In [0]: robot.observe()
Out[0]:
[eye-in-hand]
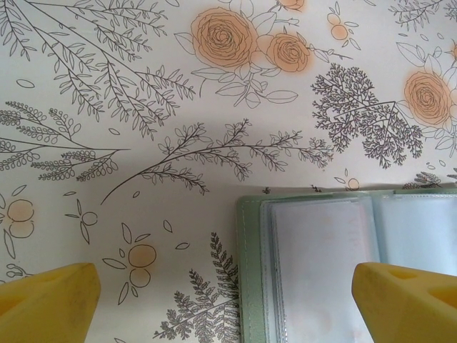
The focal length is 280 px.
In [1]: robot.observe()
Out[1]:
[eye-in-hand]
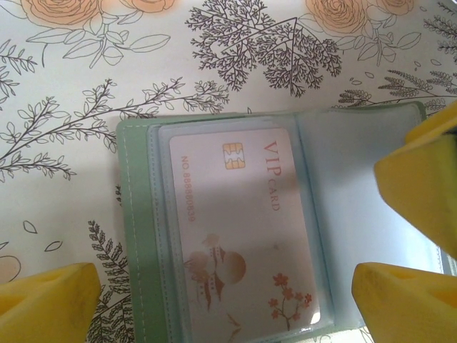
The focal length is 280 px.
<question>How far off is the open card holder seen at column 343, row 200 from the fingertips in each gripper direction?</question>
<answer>Right: 0.051 m / up: 0.002 m / forward: 0.044 m.</answer>
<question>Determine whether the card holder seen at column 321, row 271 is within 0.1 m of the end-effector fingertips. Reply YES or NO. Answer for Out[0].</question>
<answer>YES.</answer>
